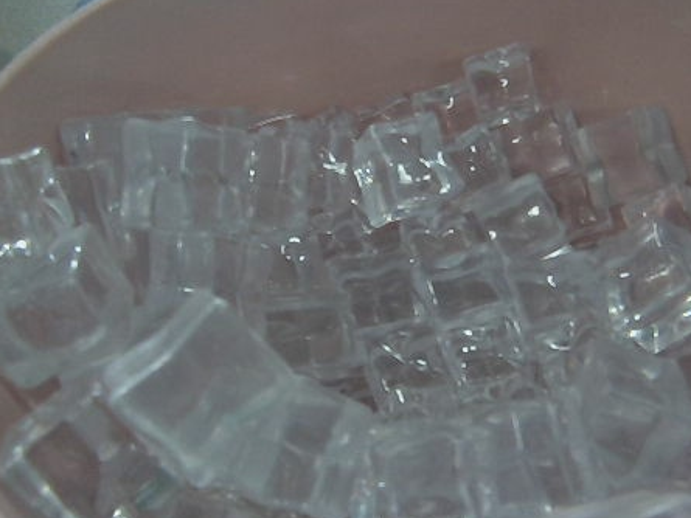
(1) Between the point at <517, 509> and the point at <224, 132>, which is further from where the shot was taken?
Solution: The point at <224, 132>.
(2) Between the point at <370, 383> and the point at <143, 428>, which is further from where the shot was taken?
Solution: The point at <370, 383>.
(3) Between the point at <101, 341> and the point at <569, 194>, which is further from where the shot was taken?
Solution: The point at <569, 194>.
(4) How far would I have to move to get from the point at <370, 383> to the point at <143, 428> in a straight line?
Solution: ~8.1 centimetres.
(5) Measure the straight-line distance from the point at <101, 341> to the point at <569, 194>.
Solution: ~13.5 centimetres.
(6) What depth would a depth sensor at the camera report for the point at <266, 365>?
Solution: ~13.7 centimetres.
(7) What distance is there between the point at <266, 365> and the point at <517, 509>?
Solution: ~5.4 centimetres.
